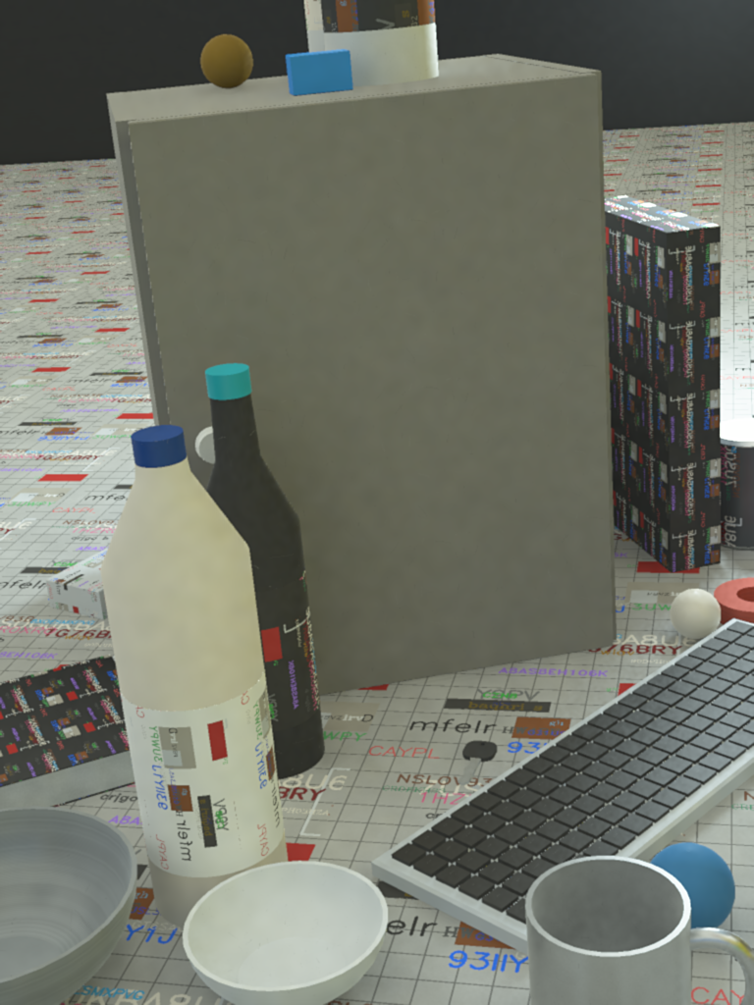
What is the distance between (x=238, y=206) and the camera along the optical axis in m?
1.022

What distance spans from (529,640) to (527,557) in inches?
2.89

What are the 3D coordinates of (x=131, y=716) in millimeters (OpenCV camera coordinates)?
(-147, 128, 859)

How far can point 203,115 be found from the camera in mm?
997

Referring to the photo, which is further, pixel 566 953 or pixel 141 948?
pixel 141 948

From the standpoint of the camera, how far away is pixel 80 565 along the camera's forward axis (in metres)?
1.395

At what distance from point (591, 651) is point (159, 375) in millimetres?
426

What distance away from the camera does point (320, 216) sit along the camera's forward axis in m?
1.036

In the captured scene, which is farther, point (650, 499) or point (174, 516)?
point (650, 499)

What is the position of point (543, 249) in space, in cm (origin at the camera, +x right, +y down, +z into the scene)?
(12.4, -18.9, 107.7)

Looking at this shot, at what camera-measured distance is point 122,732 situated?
107.9 cm

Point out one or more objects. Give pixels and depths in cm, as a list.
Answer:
- key [475, 757]: 105.4 cm
- box [665, 380]: 127.6 cm

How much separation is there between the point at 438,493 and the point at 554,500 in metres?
0.096

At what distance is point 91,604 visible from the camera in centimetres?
134.4

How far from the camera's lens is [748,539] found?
1.360 meters

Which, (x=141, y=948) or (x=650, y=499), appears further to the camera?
(x=650, y=499)

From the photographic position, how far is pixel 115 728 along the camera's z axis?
3.562 feet

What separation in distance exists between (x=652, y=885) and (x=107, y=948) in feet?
1.005
